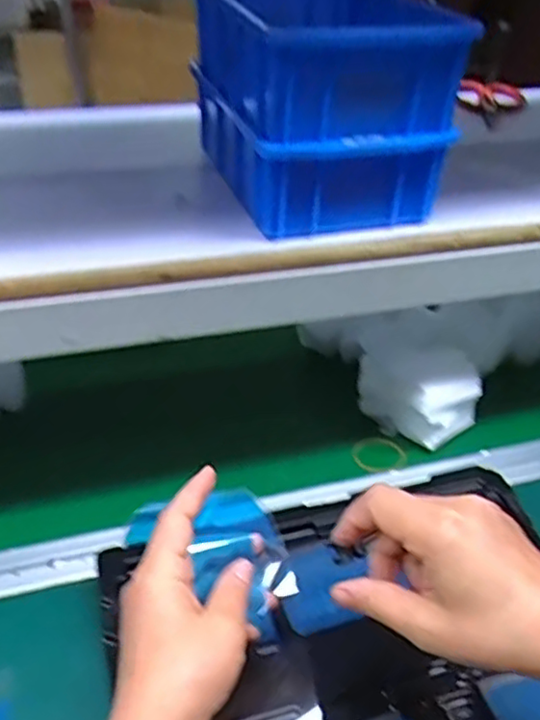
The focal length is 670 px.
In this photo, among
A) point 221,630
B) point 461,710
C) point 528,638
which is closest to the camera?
point 528,638

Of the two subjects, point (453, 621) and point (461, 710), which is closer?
point (453, 621)

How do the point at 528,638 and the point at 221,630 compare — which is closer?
the point at 528,638

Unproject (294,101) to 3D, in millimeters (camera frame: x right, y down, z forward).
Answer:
(13, -143, 383)

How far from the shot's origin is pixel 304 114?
15.38 inches

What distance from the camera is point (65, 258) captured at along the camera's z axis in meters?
0.467

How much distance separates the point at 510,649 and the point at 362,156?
29.0 centimetres

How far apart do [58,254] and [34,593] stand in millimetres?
241

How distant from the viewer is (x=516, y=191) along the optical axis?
1.796 feet

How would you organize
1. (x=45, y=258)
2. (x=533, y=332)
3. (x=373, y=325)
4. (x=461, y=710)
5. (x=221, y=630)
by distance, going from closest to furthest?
(x=221, y=630) → (x=461, y=710) → (x=45, y=258) → (x=373, y=325) → (x=533, y=332)

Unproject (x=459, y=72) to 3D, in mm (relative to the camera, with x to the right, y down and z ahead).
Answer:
(109, -165, 396)

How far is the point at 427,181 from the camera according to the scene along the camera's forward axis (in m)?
0.448

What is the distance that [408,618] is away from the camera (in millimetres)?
323

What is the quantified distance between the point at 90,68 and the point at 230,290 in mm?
2544

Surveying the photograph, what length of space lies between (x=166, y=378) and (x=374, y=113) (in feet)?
1.213

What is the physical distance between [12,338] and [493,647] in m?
0.324

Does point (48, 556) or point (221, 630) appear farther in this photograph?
point (48, 556)

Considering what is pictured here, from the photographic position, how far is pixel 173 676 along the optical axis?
31.4 cm

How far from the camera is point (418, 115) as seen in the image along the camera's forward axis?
411mm

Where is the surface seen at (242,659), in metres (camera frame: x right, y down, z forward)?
(-0.014, 0.154, 0.339)

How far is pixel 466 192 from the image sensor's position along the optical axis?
0.587 metres

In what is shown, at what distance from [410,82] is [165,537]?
0.290m

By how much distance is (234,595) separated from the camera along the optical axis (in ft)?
1.207
